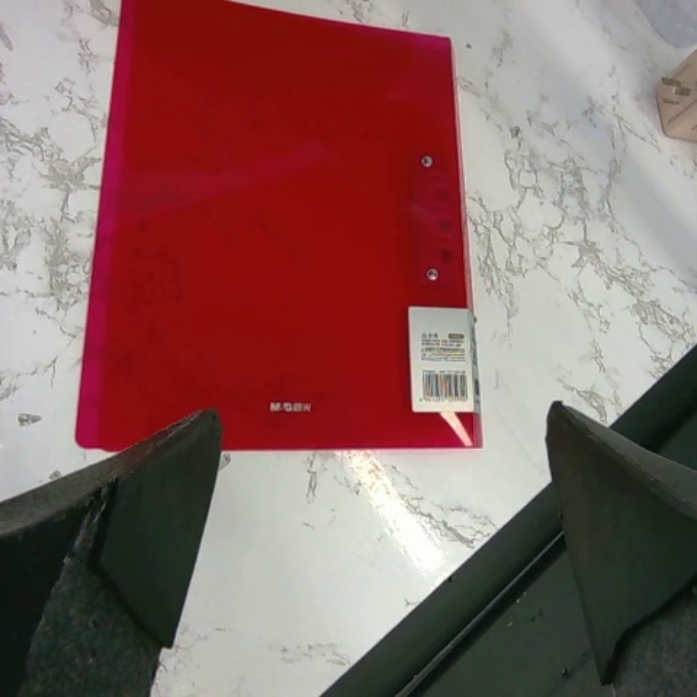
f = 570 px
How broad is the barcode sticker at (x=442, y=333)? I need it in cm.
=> 4.4 cm
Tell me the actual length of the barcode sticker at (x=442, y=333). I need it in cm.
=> 7.0 cm
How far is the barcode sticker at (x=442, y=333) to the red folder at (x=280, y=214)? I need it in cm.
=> 13.2 cm
